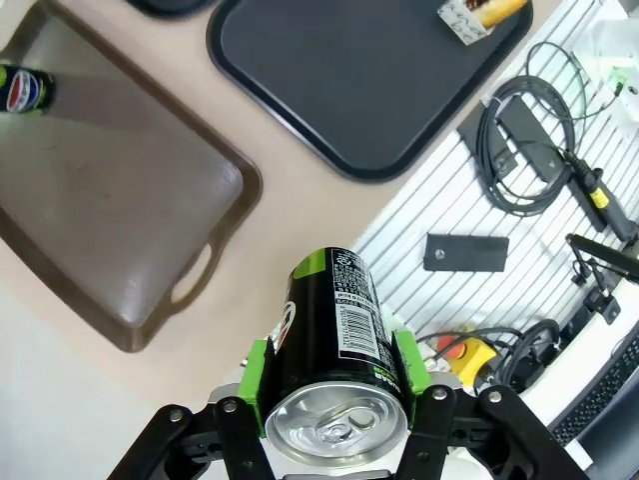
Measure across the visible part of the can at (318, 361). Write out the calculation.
Real span ~ 4.3 cm
Edge pixels: (276, 372), (390, 345)
Span in pixels = sqrt((390 - 276)**2 + (372 - 345)**2) = 117 px
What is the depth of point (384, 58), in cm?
34.0
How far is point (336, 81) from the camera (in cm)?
34.5
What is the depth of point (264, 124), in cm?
35.3
